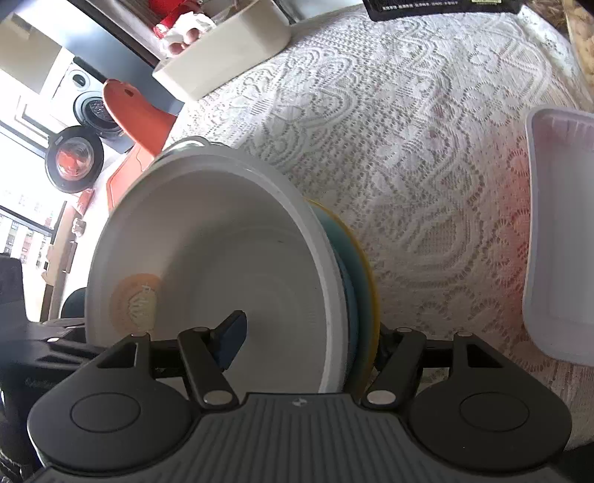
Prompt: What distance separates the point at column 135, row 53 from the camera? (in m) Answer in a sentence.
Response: I'd estimate 0.994 m.

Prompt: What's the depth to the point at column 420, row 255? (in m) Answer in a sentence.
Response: It's roughly 0.179 m from the lens.

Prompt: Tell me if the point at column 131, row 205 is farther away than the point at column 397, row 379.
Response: Yes.

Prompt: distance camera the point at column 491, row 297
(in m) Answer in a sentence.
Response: The camera is 0.146 m from the point at column 491, row 297.

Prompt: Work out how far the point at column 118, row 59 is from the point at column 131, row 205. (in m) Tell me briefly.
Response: 1.635 m

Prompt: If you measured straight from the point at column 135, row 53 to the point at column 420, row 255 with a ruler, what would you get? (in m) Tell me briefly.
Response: Roughly 1.631 m in a straight line.

